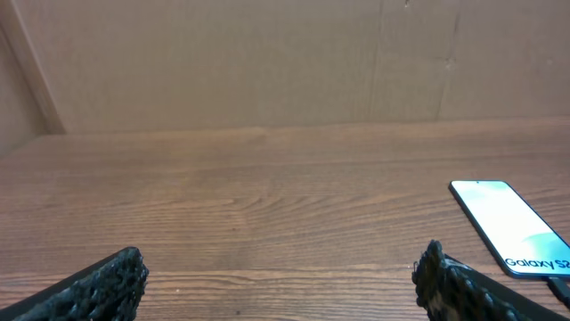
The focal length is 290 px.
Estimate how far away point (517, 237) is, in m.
0.311
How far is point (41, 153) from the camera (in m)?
0.567
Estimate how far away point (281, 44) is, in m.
0.549
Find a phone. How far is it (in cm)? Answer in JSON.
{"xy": [529, 250], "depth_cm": 29.5}
